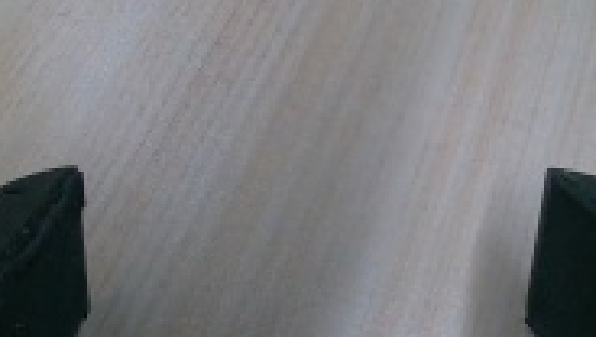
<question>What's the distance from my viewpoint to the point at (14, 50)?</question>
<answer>12.8 cm</answer>
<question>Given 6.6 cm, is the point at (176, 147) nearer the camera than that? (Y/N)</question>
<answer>N</answer>
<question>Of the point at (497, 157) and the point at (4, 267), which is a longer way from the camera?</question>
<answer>the point at (497, 157)</answer>
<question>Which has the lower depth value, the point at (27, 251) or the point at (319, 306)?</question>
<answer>the point at (27, 251)</answer>
